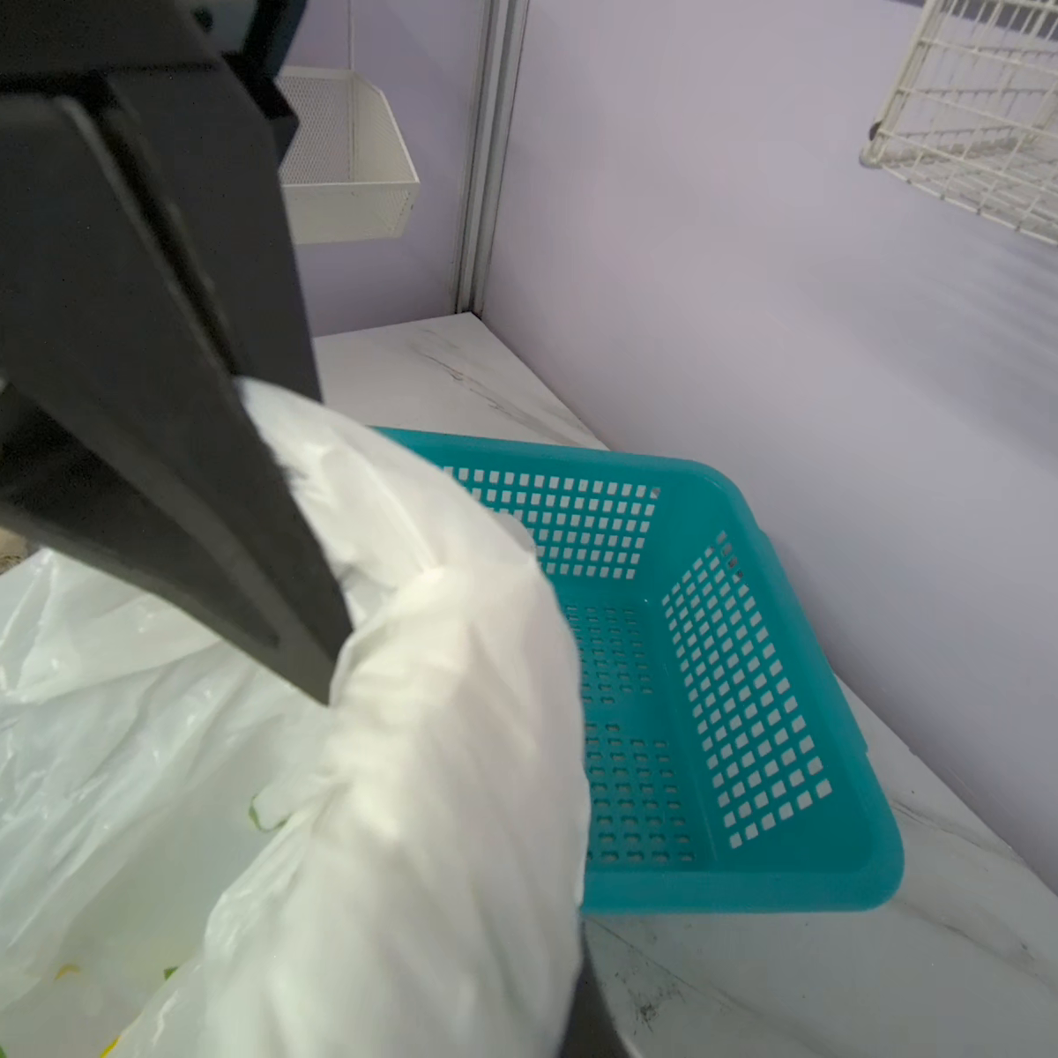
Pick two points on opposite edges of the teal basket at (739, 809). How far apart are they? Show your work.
Real size: about 26.3 cm
Opposite edges: (567, 448), (760, 911)
Size in the image = sqrt((760 - 567)^2 + (911 - 448)^2) = 502 px
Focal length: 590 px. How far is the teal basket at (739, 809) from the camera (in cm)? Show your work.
Distance = focal length * real size / size in the image = 590 * 26.3 / 502 = 30.9 cm
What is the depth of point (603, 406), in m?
0.62
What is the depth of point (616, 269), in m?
0.56
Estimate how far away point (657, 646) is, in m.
0.43
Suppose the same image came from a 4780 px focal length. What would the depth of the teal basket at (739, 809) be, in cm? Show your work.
Distance = focal length * real size / size in the image = 4780 * 26.3 / 502 = 250.4 cm
